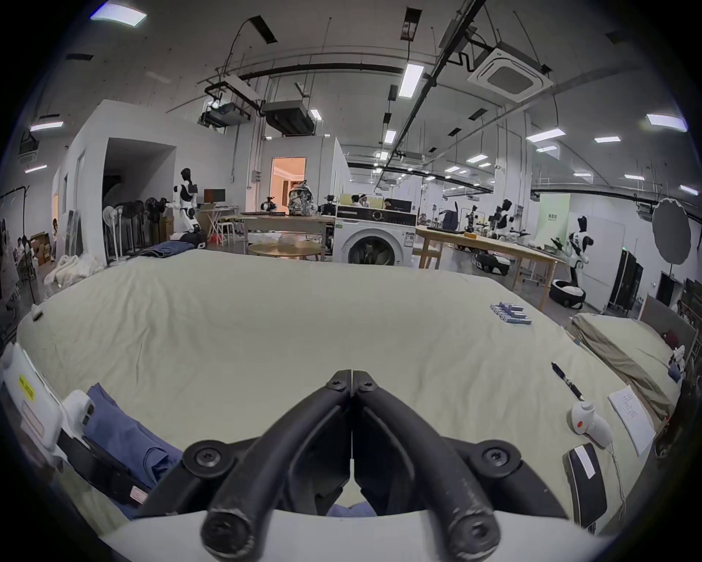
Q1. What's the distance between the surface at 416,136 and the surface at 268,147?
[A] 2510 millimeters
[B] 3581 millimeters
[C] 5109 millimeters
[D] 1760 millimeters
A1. [C]

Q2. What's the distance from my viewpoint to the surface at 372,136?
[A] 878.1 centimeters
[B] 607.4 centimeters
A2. [B]

